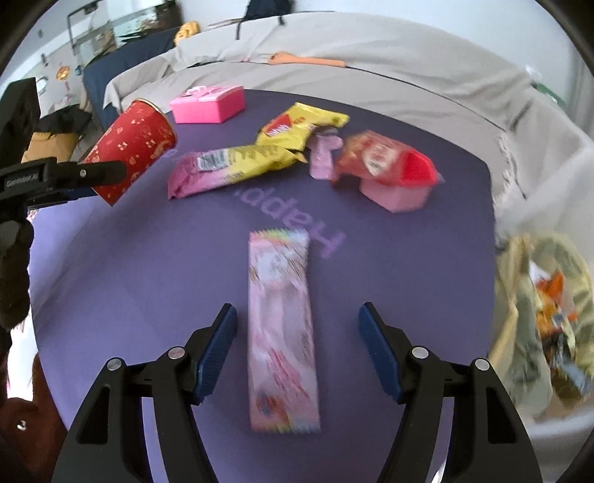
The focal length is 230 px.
yellow wrapper (x, y) ... column 297, row 126
red wrapper pixel ... column 382, row 156
long pink wrapper position in the image ... column 282, row 327
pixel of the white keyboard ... Not in view.
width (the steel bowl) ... No steel bowl in this image.
